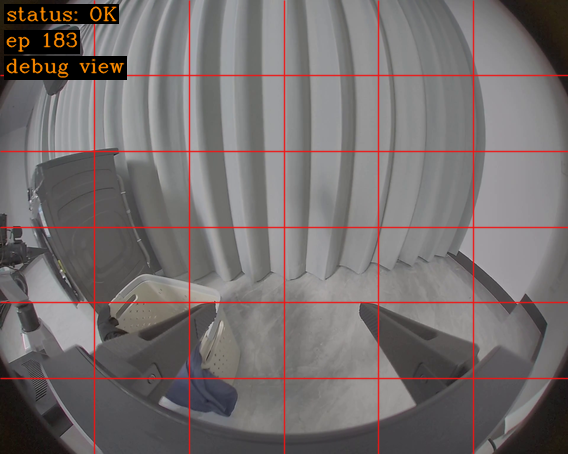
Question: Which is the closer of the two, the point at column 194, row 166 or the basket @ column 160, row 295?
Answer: basket @ column 160, row 295

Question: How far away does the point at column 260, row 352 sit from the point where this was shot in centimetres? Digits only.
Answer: 51.0

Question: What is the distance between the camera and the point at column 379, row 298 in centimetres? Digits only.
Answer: 71.4

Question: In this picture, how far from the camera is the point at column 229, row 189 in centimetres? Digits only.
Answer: 70.5

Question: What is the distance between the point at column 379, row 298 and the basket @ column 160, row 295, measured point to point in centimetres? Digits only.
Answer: 102.9

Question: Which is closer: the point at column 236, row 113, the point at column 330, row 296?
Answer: point at column 236, row 113

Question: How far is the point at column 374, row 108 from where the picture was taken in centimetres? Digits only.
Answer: 51.9

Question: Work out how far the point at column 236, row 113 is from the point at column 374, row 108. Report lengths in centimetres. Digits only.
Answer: 59.5

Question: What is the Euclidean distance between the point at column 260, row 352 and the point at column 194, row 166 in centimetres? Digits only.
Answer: 85.7

